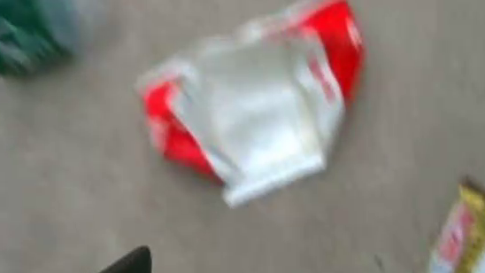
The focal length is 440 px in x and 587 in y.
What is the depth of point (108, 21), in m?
0.358
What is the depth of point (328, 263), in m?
0.273
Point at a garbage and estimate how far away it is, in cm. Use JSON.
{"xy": [245, 107], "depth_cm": 27.8}
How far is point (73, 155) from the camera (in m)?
0.318
